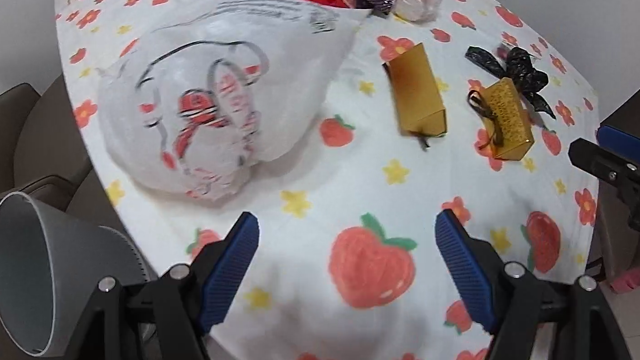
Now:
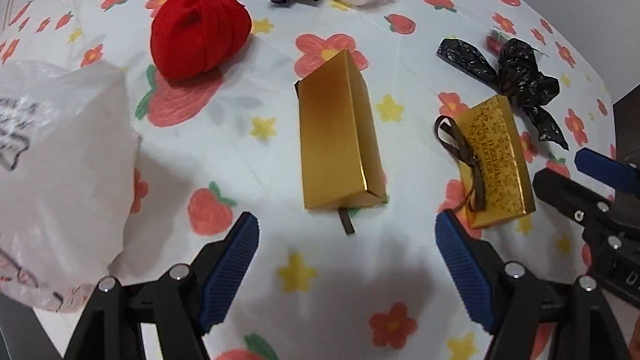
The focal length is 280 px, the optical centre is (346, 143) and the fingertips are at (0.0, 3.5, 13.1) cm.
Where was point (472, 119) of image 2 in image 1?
[491, 92]
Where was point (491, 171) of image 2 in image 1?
[505, 120]
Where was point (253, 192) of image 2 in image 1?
[365, 122]
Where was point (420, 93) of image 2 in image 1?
[457, 78]
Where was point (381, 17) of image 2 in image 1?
[428, 29]
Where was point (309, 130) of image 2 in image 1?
[402, 89]
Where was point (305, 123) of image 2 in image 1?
[397, 85]
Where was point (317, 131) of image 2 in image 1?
[408, 87]
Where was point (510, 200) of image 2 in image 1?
[518, 135]
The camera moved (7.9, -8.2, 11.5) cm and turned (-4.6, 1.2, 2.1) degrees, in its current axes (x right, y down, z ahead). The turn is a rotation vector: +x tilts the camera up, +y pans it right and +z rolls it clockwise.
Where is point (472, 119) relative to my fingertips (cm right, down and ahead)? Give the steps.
Match in image 1: (491, 92)
Lens distortion: too large to triangulate
Depth by eye ~ 22.0 cm
Right of the camera ~ 10.7 cm
Down from the camera ~ -2.0 cm
Offset = (right, down, depth) - fingertips = (10.7, -2.0, 22.0) - (0.0, 3.5, 13.1) = (10.7, -5.5, 8.9) cm
Between the fingers? no
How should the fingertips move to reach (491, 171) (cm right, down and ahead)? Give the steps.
Match in image 1: (505, 120)
Lens distortion: too large to triangulate
Depth by eye ~ 19.7 cm
Right of the camera ~ 11.3 cm
Down from the camera ~ 2.2 cm
Offset = (right, down, depth) - fingertips = (11.3, 2.2, 19.7) - (0.0, 3.5, 13.1) = (11.3, -1.3, 6.6) cm
Between the fingers? no
